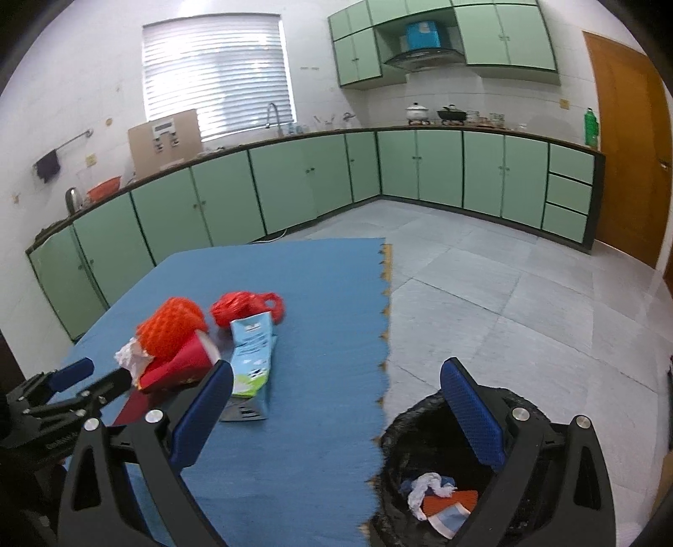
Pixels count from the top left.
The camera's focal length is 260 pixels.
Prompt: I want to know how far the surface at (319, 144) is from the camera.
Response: 188.6 cm.

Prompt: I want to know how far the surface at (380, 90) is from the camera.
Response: 239.6 cm.

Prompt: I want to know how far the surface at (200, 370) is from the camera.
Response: 21.2 cm.

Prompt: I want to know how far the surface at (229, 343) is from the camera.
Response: 27.9 cm.

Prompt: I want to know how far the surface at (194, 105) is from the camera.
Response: 150.7 cm.

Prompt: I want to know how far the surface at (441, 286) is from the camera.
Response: 116.9 cm.

